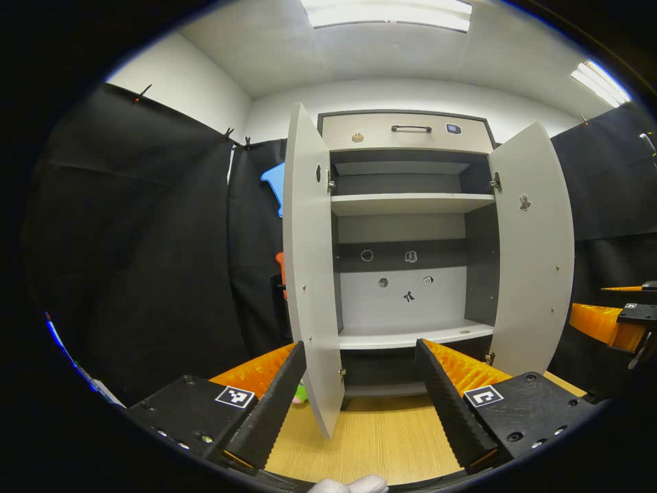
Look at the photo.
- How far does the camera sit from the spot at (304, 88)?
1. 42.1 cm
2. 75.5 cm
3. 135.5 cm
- 3
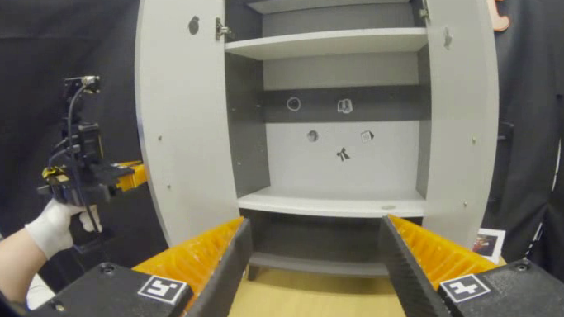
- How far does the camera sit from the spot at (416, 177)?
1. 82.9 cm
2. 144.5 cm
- 1
